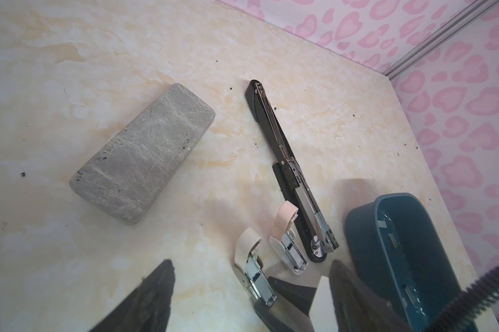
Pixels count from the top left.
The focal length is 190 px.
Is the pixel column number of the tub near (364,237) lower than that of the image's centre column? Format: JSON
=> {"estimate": "no"}
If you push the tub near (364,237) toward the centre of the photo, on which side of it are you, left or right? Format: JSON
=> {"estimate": "right"}
